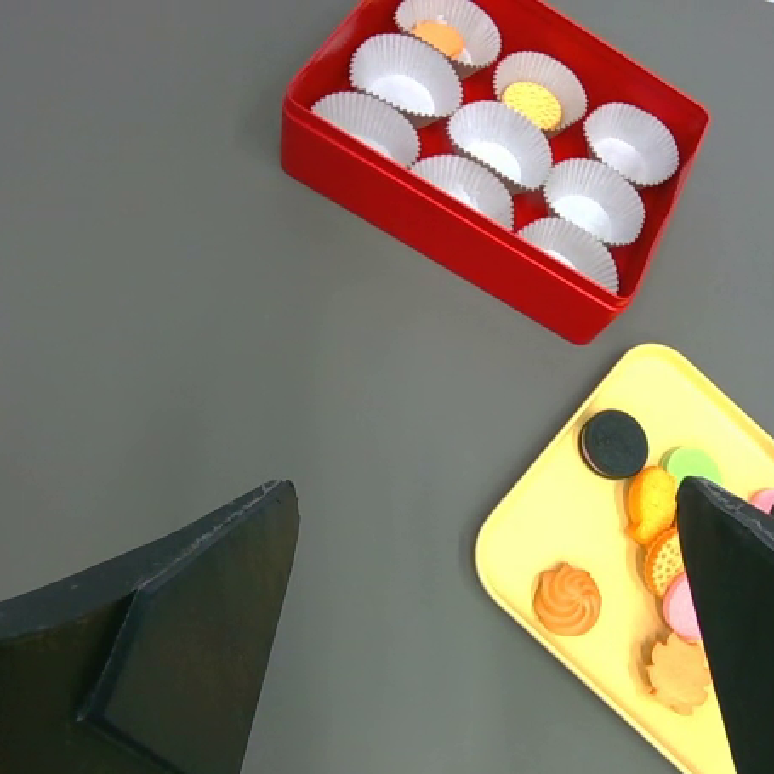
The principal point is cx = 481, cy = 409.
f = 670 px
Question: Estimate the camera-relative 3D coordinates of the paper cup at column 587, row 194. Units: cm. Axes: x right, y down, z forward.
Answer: (7.8, -15.8, 48.7)

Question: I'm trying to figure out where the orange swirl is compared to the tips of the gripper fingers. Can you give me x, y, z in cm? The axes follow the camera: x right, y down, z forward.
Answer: (4.8, 8.9, 23.7)

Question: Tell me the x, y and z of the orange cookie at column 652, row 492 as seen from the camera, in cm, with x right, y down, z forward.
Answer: (10.7, 5.2, 41.8)

